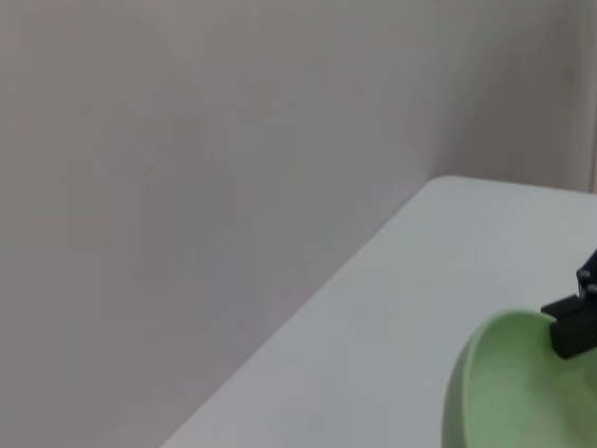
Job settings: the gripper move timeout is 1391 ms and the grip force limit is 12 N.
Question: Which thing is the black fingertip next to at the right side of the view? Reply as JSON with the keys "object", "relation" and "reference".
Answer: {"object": "black fingertip", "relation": "next to", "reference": "light green rounded object"}

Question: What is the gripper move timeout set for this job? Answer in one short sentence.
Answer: The gripper move timeout is 1391 ms.

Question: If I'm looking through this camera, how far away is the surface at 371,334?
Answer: ~71.8 cm.

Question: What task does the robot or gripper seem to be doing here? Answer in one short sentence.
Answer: It seems to be gripping or handling a dish-like object by its edge.

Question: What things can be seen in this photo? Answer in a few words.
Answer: A light green rounded item, a black gripper tip, a white surface and a grey wall.

